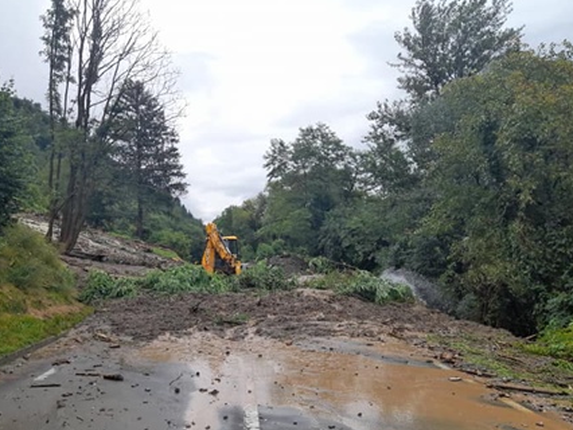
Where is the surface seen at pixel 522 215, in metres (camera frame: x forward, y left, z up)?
(19.30, -8.23, -0.03)

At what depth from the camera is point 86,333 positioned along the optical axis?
13.0 m

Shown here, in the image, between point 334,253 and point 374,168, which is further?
point 334,253

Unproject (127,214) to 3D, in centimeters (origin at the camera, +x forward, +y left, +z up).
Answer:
(5845, 1671, 3)

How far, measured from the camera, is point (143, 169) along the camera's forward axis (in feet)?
193

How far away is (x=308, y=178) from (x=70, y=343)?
42.9 meters

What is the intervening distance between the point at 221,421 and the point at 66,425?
5.92 feet

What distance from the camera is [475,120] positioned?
2194 cm

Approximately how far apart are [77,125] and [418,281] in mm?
19976

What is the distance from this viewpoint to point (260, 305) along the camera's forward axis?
17.8m

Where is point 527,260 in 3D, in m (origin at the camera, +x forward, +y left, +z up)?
(18.43, -8.07, -1.51)

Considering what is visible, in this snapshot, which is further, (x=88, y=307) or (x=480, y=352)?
(x=88, y=307)

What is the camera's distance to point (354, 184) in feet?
175

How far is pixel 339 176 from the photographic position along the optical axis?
5315 cm

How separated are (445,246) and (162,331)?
1824 cm

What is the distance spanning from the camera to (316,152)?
53.5 meters

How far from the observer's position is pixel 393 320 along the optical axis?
53.2 ft

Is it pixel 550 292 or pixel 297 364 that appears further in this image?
pixel 550 292

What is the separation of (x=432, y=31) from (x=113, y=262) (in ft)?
90.9

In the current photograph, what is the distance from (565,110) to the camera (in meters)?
18.8

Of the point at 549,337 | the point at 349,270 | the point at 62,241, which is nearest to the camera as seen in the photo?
the point at 549,337

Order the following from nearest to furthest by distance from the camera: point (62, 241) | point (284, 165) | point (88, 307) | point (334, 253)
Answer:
point (88, 307), point (62, 241), point (334, 253), point (284, 165)

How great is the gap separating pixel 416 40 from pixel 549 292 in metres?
28.3
